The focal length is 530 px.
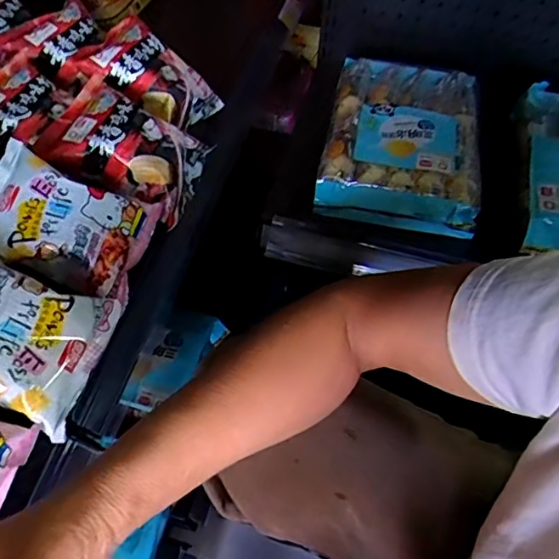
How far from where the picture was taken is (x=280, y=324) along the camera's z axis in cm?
37.8

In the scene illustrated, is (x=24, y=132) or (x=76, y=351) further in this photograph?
(x=24, y=132)

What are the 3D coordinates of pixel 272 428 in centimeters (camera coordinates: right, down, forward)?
(-0.5, 10.2, 36.4)

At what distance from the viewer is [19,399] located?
43.7cm

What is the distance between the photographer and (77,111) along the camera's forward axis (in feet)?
1.988

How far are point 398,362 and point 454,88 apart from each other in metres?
0.479

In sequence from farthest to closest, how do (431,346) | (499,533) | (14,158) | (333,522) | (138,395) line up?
(138,395) > (14,158) > (333,522) > (431,346) > (499,533)

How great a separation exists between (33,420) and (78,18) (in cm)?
52.5

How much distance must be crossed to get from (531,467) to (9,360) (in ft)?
1.282

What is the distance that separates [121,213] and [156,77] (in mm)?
210

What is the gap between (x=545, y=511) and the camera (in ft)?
0.909

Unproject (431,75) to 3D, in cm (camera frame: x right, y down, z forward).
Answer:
(20.9, -28.2, 73.3)

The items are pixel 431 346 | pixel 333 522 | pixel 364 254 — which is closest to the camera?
pixel 431 346

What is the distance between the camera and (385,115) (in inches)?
25.72

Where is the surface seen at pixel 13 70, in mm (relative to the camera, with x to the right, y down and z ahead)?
(-321, -251, 639)

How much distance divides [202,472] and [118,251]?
0.270 metres

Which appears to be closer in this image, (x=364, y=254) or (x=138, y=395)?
(x=364, y=254)

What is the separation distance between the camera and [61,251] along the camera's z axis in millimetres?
501

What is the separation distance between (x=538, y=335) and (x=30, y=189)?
458 millimetres

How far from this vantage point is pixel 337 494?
0.437m

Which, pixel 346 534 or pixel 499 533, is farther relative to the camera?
pixel 346 534

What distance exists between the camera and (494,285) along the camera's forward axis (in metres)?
0.312

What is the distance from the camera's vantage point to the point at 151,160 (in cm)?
57.9
